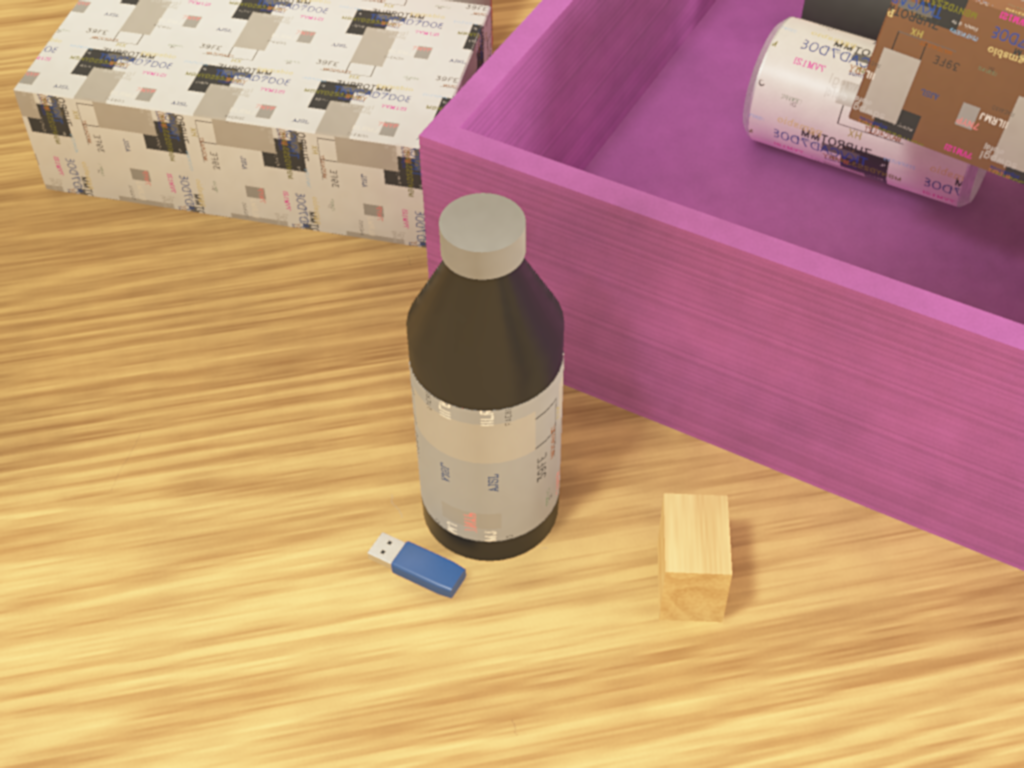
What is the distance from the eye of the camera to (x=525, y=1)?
2.833 ft

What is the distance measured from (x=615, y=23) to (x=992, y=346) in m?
0.29

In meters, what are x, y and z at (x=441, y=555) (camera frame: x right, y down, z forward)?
(-0.030, 0.072, 0.601)

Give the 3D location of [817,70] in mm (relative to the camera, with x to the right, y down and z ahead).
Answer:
(153, -157, 714)

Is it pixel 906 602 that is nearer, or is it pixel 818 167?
pixel 906 602

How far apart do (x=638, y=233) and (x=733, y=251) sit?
0.134 ft

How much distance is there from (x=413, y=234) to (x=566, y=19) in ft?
0.44

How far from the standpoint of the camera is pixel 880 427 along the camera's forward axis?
57.7 centimetres

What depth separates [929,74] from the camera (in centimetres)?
57.9

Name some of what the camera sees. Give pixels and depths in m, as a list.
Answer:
- box (253, 106): 0.693 m
- plug (418, 565): 0.588 m

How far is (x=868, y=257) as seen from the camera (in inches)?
28.05

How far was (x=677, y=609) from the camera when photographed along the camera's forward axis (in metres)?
0.57

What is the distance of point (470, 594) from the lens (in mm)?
588

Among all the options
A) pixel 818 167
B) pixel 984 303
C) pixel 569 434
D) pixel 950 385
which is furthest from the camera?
pixel 818 167

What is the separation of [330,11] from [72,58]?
133 millimetres

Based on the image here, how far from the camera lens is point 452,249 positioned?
0.49m

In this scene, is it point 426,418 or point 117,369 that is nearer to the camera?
point 426,418

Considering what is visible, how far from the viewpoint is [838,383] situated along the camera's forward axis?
0.57m
